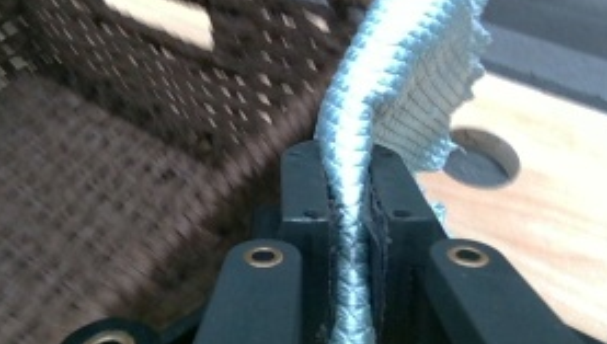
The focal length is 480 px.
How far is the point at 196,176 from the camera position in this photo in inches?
10.35

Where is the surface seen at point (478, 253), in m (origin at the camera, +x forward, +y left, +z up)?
(0.072, -0.026, -0.012)

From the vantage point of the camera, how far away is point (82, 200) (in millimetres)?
249

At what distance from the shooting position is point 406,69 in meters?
0.111

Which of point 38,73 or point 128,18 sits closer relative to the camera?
point 128,18

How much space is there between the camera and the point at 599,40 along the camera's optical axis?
1.412 meters

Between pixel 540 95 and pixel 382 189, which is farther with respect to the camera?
pixel 540 95

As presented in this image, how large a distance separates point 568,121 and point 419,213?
10.90 inches

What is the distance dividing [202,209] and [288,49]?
0.104 m

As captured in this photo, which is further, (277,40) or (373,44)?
(277,40)

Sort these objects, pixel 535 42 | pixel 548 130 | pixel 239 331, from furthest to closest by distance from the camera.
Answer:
pixel 535 42 > pixel 548 130 > pixel 239 331

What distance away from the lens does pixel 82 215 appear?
0.242m

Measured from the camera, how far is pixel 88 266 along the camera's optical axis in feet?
0.733

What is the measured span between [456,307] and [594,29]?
5.603ft

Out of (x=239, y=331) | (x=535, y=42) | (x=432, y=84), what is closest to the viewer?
(x=239, y=331)

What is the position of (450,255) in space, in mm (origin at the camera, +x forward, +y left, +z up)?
(71, -22, -12)

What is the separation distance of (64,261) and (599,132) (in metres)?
0.316

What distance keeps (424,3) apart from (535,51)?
1.436 m

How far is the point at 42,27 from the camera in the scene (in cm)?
29.7

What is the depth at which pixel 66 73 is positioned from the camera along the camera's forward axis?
31.0cm

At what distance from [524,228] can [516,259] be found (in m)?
0.021

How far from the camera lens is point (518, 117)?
0.309m

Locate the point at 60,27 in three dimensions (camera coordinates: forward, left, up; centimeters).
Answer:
(28.6, 15.1, 9.0)
